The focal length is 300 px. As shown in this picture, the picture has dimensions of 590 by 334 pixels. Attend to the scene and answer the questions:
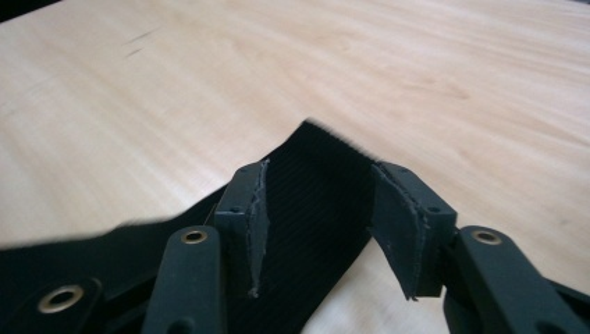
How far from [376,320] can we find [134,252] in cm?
11.1

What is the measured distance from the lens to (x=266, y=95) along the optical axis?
0.218 m

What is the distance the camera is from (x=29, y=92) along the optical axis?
237 mm

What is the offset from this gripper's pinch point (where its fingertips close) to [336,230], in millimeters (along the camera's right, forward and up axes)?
(10, 24, -22)

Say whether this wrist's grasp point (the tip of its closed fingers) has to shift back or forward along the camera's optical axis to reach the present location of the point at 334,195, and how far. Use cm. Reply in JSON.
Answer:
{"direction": "forward", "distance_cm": 3.9}

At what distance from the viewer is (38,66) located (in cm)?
26.0

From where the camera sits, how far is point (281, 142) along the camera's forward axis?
18.9cm

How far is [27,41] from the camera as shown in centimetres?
28.9

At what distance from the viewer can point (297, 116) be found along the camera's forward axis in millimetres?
203

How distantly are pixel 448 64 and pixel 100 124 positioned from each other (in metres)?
0.258

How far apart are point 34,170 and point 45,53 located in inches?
5.90

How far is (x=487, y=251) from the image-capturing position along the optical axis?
6.1 cm

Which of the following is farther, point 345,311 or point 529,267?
point 345,311

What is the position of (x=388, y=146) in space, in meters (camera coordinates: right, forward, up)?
(0.057, 0.182, 0.012)

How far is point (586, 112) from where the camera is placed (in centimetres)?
19.1

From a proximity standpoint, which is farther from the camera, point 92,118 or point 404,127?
point 92,118

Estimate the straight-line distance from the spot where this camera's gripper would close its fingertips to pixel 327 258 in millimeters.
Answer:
36

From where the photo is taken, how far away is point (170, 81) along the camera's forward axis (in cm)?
23.5

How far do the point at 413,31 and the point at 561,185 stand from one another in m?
0.167

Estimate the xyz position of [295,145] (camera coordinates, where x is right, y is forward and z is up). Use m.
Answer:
(0.001, 0.184, 0.013)

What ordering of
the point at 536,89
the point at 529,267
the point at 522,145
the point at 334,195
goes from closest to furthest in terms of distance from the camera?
the point at 529,267, the point at 334,195, the point at 522,145, the point at 536,89

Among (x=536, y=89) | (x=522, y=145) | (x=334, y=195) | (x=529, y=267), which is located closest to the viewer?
(x=529, y=267)

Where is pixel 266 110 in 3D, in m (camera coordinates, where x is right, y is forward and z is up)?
(-0.019, 0.208, 0.038)

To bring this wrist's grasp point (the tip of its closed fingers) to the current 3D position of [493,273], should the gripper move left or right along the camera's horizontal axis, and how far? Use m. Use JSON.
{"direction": "right", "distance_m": 0.028}

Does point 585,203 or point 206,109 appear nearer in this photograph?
point 585,203

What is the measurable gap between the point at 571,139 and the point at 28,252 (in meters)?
0.299

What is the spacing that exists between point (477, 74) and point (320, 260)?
0.618 feet
